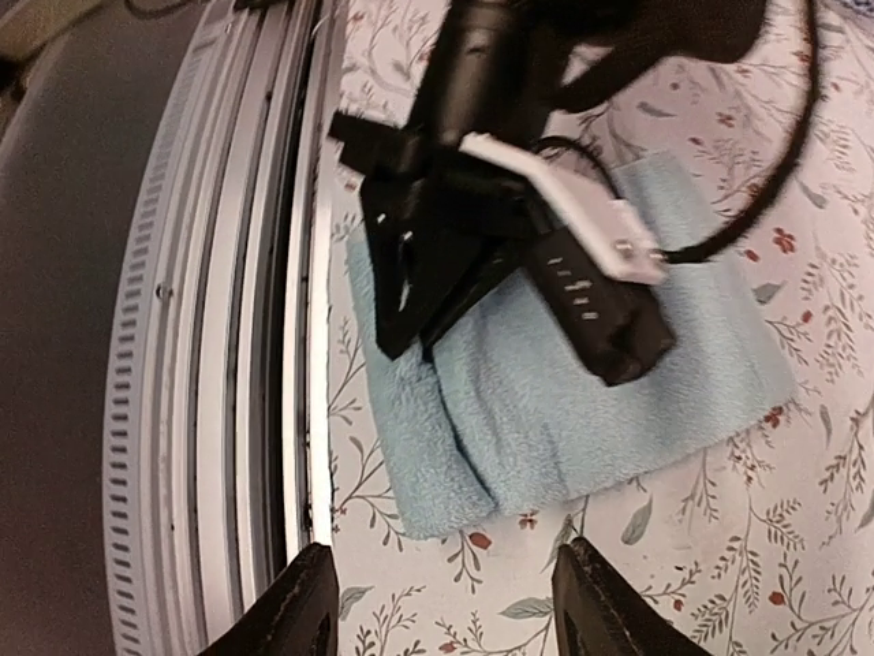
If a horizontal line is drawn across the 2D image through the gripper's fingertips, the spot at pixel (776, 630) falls below it.
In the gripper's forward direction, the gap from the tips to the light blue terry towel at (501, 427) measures 10.9 cm.
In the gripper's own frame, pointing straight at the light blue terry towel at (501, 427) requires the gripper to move down.
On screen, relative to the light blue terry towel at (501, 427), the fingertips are lower.
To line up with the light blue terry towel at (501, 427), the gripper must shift right.
